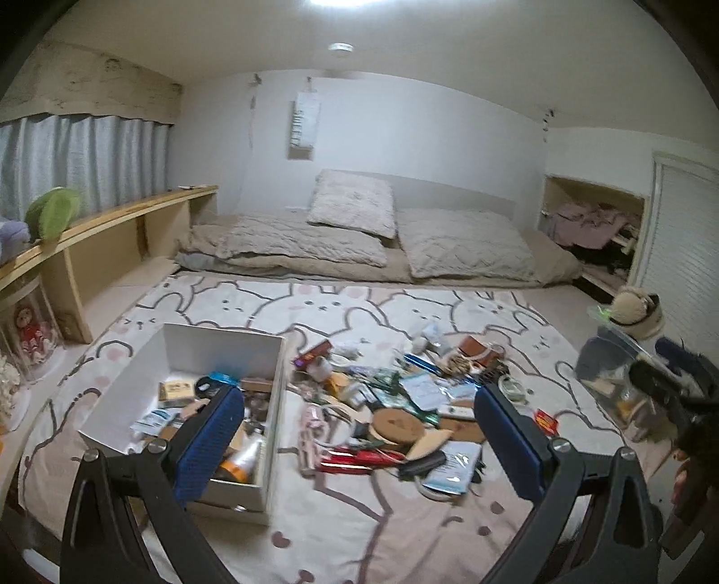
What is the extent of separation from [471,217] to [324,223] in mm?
741

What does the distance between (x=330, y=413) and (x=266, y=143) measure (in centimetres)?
130.8

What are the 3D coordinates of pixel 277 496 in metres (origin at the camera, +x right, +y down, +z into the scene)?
(-0.114, 0.268, 0.314)

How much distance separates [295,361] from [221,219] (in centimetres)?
96.3

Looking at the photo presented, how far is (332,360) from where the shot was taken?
579 millimetres

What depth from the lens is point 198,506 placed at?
0.24m

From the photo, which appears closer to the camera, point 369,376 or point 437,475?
point 437,475

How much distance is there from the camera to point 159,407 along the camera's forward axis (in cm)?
38.6

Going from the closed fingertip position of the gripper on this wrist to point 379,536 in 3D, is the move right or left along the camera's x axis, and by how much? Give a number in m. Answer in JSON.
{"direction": "right", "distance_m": 0.030}

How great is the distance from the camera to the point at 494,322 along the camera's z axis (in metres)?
0.84

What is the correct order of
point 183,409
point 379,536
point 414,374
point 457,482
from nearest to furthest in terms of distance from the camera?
point 379,536, point 457,482, point 183,409, point 414,374

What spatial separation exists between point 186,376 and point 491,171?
170.6cm

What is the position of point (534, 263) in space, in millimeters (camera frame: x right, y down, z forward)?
(878, -218, 1149)

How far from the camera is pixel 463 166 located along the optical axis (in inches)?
51.57

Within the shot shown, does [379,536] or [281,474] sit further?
[281,474]

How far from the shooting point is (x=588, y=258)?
1153mm

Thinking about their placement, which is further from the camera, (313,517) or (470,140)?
(470,140)

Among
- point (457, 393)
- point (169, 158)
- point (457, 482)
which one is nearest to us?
point (457, 482)

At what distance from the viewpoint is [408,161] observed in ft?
4.20

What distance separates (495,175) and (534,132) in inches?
18.40

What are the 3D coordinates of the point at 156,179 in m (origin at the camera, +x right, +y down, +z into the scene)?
(-1.033, -0.660, 1.026)

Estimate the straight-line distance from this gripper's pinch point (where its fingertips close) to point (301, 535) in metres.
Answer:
0.30

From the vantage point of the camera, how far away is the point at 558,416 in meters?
0.46

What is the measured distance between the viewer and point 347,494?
0.33m

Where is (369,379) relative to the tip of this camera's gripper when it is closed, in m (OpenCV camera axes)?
(0.026, 0.112, 0.424)

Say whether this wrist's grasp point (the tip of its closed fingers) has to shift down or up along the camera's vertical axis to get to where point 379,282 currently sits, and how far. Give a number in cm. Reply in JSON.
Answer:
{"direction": "up", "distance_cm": 13.4}

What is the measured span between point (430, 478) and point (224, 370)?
0.43m
